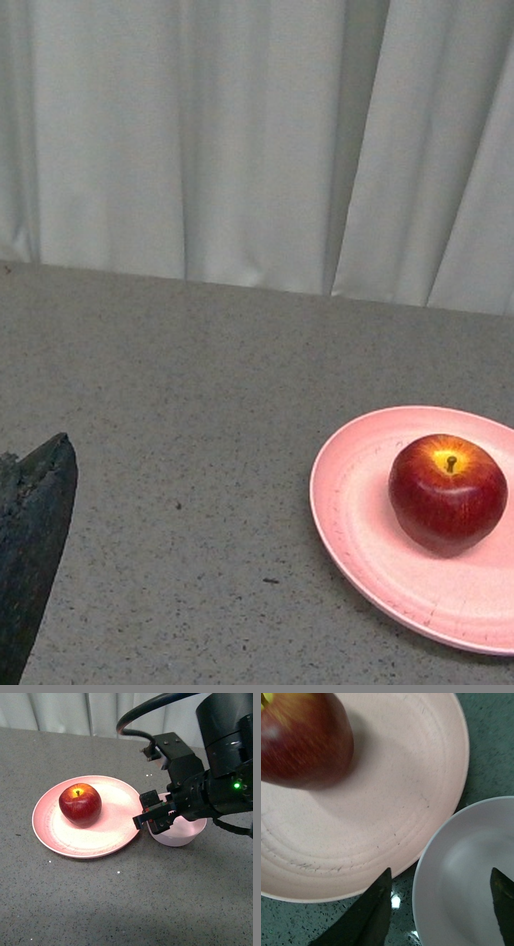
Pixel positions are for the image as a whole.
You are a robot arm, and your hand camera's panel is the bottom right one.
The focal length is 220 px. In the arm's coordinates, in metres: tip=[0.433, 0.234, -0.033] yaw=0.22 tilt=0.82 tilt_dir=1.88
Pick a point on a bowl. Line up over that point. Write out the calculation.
Bowl: at (489, 849)
Going straight down, the gripper lands at: (438, 879)
Offset right in the image ≈ 0.040 m
Offset up in the image ≈ 0.022 m
Image right, in the arm's axes = (cos(yaw), sin(yaw)) = (cos(0.22), sin(0.22)) = (0.976, 0.218)
Image up, in the arm's axes = (-sin(yaw), cos(yaw)) = (-0.218, 0.976)
Move = offset right * image right + offset up * image up = 0.040 * (0.976, 0.218) + 0.022 * (-0.218, 0.976) = (0.034, 0.030) m
Target = tip + move = (0.433, 0.234) + (0.034, 0.030) = (0.467, 0.264) m
Length of the move = sqrt(0.034^2 + 0.030^2) = 0.045 m
Lined up to begin with (within 0.02 m)? 0.045 >= 0.02, so no
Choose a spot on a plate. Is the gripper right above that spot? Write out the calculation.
Plate: at (382, 801)
Going straight down, the gripper lands at: (438, 879)
Offset right in the image ≈ -0.046 m
Offset up in the image ≈ 0.064 m
Image right, in the arm's axes = (cos(yaw), sin(yaw)) = (cos(0.22), sin(0.22)) = (0.976, 0.218)
Image up, in the arm's axes = (-sin(yaw), cos(yaw)) = (-0.218, 0.976)
Move = offset right * image right + offset up * image up = -0.046 * (0.976, 0.218) + 0.064 * (-0.218, 0.976) = (-0.059, 0.052) m
Target = tip + move = (0.433, 0.234) + (-0.059, 0.052) = (0.374, 0.286) m
Length of the move = sqrt((-0.059)^2 + 0.052^2) = 0.079 m
Lined up (within 0.02 m)? 0.079 >= 0.02, so no
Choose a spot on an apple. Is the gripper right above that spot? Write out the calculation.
Apple: at (295, 741)
Going straight down, the gripper lands at: (438, 879)
Offset right in the image ≈ -0.081 m
Offset up in the image ≈ 0.072 m
Image right, in the arm's axes = (cos(yaw), sin(yaw)) = (cos(0.22), sin(0.22)) = (0.976, 0.218)
Image up, in the arm's axes = (-sin(yaw), cos(yaw)) = (-0.218, 0.976)
Move = offset right * image right + offset up * image up = -0.081 * (0.976, 0.218) + 0.072 * (-0.218, 0.976) = (-0.095, 0.053) m
Target = tip + move = (0.433, 0.234) + (-0.095, 0.053) = (0.338, 0.287) m
Length of the move = sqrt((-0.095)^2 + 0.053^2) = 0.109 m
Lined up (within 0.02 m)? 0.109 >= 0.02, so no
